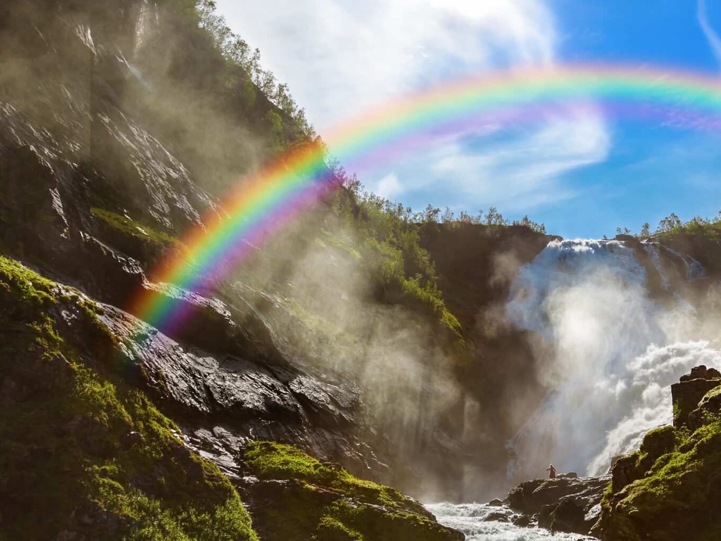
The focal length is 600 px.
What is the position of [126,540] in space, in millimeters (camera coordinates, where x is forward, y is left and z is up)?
(16135, 5666, -6790)

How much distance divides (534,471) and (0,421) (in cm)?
4291

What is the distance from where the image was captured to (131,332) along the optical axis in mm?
24271

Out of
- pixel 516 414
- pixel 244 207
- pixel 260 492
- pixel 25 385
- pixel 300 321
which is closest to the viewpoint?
pixel 25 385

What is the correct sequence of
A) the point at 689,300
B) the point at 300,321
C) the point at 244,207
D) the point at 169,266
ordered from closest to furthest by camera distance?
the point at 169,266 → the point at 300,321 → the point at 244,207 → the point at 689,300

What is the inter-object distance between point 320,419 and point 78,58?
76.0 feet

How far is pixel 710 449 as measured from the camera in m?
13.2

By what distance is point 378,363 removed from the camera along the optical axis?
42.9 m

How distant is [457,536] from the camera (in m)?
21.9

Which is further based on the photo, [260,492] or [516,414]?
[516,414]

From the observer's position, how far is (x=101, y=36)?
42.0m

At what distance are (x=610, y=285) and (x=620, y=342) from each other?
40.0 ft

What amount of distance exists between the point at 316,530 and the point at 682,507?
40.7 feet

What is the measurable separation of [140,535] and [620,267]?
232ft

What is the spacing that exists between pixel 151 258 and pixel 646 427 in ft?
112

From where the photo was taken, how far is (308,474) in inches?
943

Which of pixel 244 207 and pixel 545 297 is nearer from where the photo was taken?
pixel 244 207

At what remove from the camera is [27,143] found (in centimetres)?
2787

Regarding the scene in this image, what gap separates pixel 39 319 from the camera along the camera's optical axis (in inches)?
767

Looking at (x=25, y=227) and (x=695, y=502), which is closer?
(x=695, y=502)

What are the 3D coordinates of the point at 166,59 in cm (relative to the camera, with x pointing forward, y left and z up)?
(5238, 1487, 1677)

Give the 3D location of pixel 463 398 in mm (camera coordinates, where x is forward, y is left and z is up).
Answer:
(51722, -9264, -11256)

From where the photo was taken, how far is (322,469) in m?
24.7
